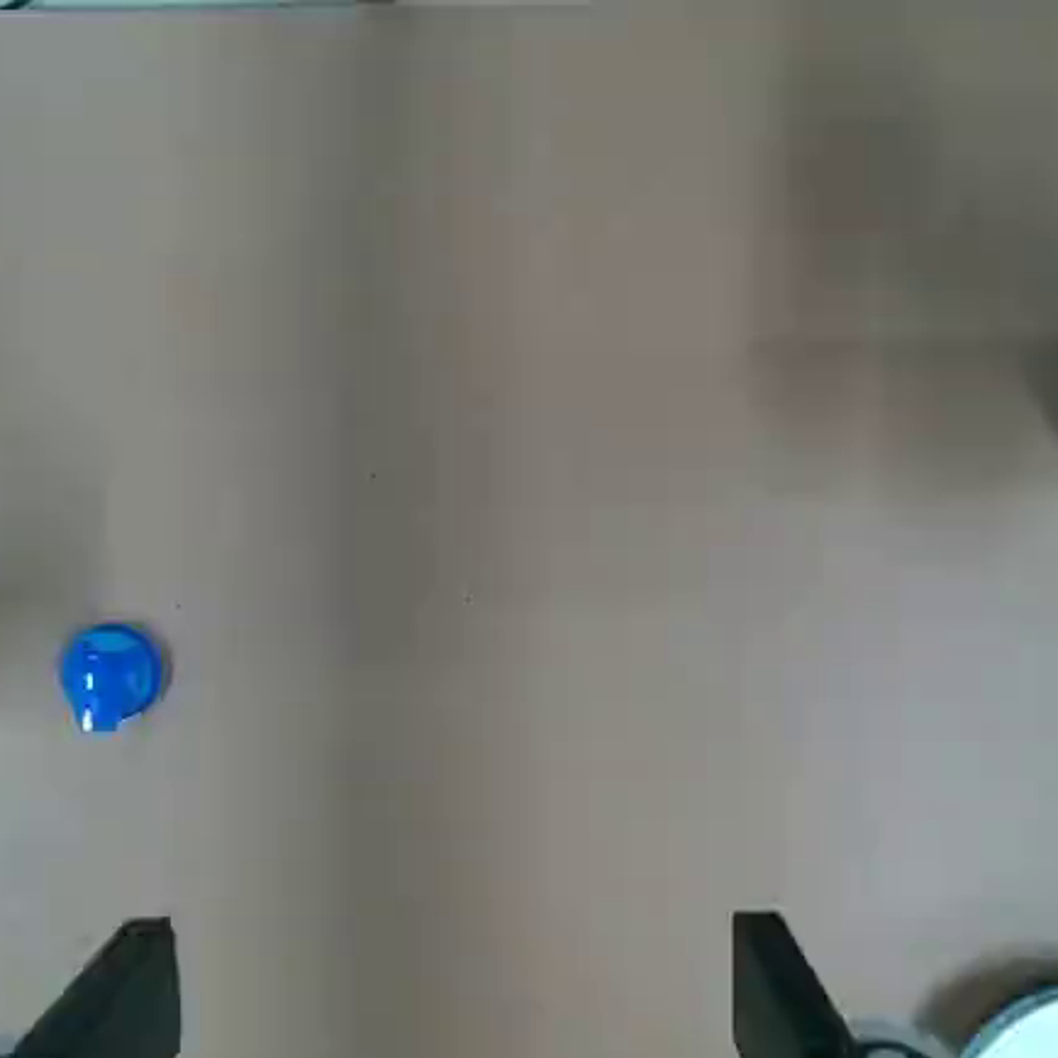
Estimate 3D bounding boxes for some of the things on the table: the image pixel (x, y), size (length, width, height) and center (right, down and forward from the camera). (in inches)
blue plastic cap: [110, 674]; [2.5, 2.4, 1.1]; [-10.7, 3.6, 23.8] in

